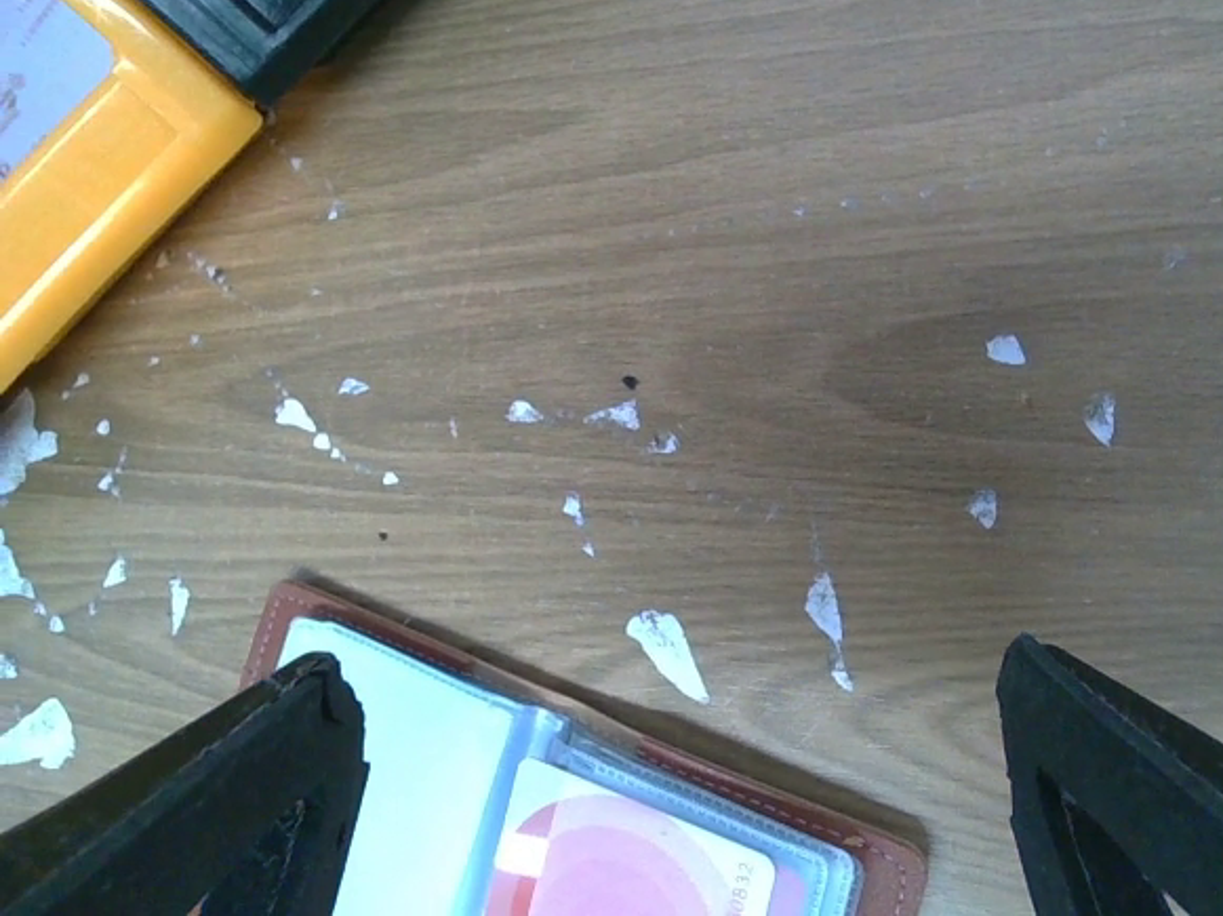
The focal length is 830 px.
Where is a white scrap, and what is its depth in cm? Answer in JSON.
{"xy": [657, 630], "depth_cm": 17.4}
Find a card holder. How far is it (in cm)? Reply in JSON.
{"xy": [497, 773], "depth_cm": 17.0}
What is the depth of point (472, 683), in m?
0.18
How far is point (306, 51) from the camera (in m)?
0.19
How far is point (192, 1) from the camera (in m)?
0.18
